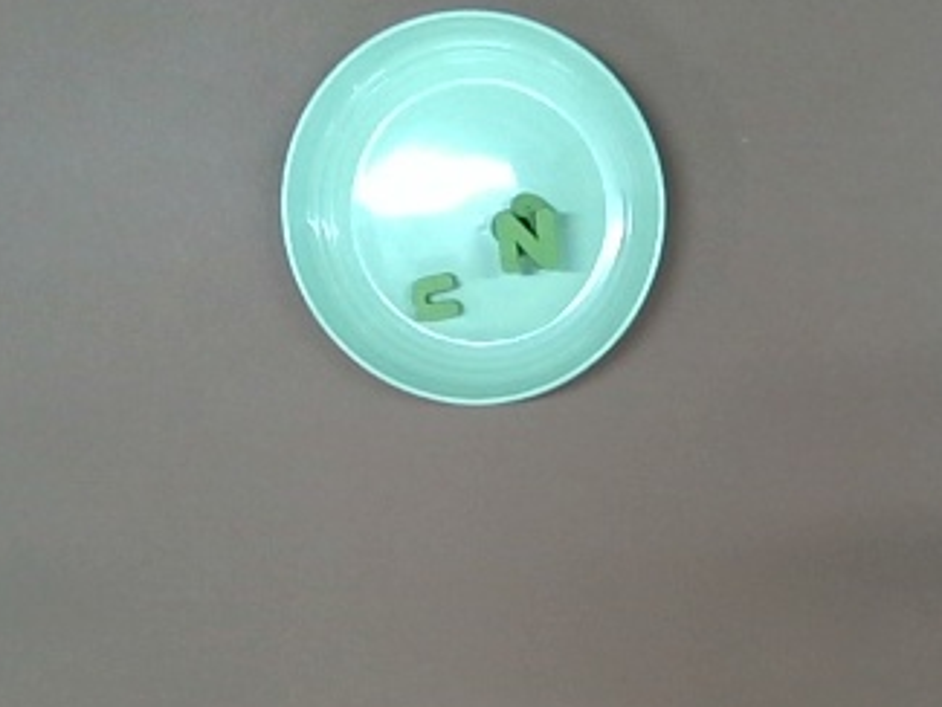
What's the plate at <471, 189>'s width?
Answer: I'd say 19.9 centimeters.
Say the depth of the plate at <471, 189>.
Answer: The plate at <471, 189> sits about 59.6 centimeters away.
